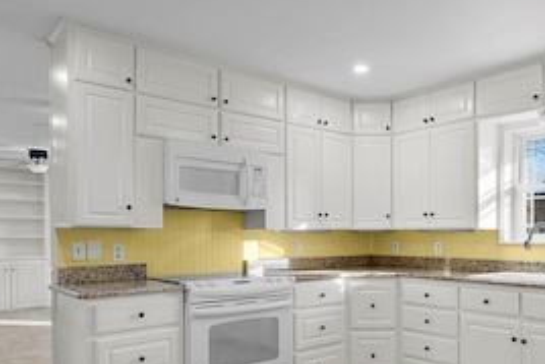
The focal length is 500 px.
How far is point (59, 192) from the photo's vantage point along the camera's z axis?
3385 millimetres

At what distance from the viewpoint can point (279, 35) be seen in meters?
3.31

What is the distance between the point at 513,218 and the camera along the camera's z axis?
12.1ft

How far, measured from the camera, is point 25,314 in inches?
325

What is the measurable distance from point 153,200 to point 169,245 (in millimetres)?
516

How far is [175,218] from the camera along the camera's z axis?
3.87 meters

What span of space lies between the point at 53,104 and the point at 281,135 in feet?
5.06

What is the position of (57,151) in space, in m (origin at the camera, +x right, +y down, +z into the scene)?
(-1.28, -0.15, 3.44)

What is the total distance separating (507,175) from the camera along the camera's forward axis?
372cm

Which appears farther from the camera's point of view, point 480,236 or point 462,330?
point 480,236

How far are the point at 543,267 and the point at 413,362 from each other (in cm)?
122

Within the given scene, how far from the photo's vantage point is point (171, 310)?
3088 millimetres

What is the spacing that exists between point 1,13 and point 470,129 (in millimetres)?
3131

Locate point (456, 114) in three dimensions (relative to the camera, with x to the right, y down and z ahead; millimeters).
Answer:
(1499, -523, 3868)

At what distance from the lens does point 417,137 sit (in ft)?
13.7

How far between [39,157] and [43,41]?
383 centimetres

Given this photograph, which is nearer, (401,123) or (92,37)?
(92,37)

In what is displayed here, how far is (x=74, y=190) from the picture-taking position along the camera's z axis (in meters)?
3.19

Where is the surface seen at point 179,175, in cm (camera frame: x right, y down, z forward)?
(-56, -1, 347)

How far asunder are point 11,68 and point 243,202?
204 centimetres

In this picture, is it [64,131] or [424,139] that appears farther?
[424,139]
